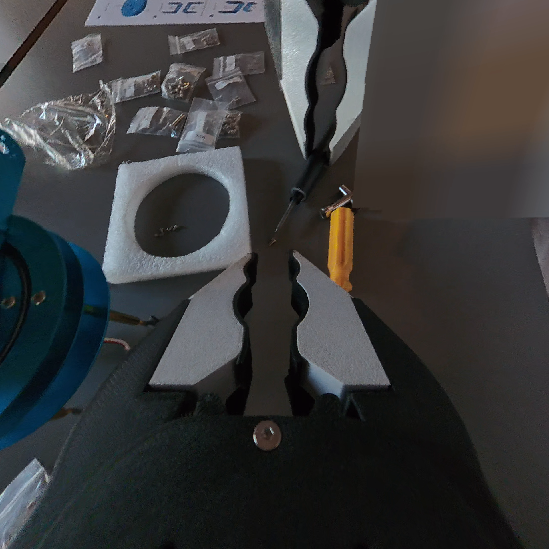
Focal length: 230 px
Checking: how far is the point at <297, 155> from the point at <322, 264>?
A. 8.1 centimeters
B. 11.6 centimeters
B
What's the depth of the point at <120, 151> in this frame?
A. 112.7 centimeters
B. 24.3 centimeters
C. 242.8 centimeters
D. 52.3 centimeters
B
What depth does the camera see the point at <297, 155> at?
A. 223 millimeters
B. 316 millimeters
A
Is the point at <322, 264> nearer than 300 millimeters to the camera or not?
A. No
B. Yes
B
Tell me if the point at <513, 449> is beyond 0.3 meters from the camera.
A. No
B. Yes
A
